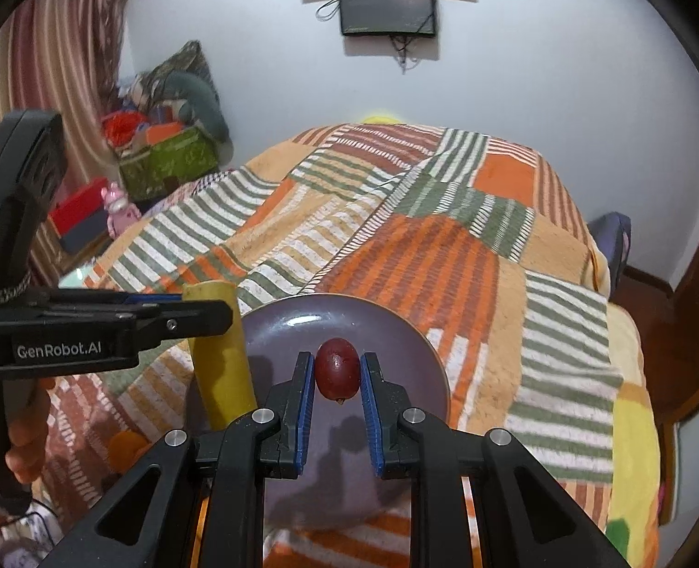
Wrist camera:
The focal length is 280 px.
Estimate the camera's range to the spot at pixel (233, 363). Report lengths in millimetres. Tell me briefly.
Somewhere near 147 mm.
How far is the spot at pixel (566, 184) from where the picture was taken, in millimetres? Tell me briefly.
Estimated at 1016 mm.
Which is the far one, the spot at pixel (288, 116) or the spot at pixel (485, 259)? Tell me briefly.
The spot at pixel (288, 116), I'd say.
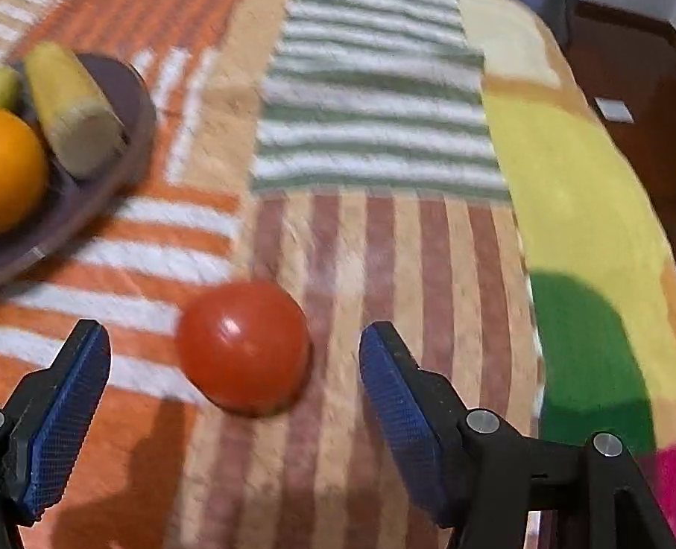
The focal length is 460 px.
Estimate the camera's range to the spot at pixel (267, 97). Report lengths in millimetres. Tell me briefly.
Somewhere near 226 mm.
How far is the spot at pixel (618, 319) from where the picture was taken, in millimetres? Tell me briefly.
Estimated at 203 mm.
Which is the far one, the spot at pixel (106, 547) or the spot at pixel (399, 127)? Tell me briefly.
The spot at pixel (399, 127), I'd say.
